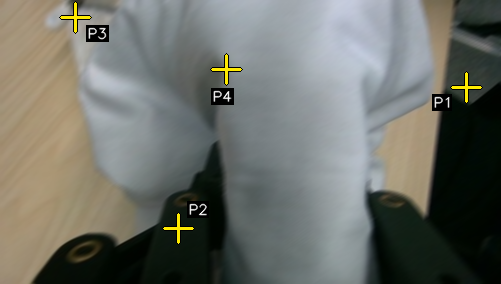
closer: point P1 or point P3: point P3
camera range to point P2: 62 mm
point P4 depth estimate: 65 mm
